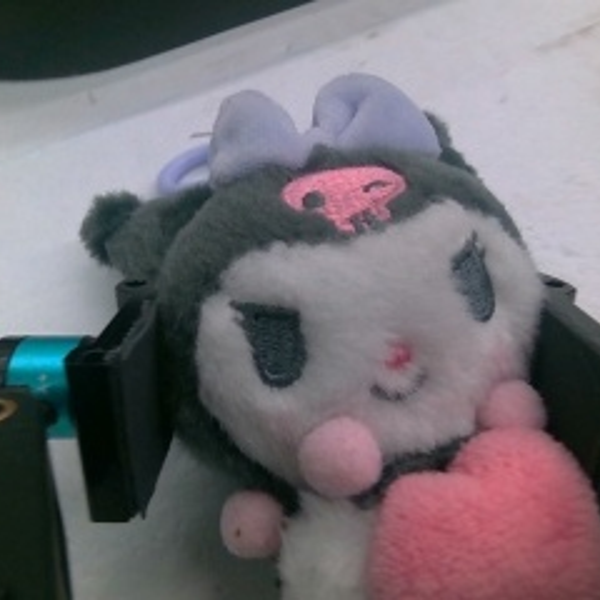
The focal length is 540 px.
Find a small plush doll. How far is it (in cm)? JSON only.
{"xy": [336, 266], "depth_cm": 7.4}
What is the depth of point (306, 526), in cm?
7.4
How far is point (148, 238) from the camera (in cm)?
10.4
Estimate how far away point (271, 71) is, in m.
0.17
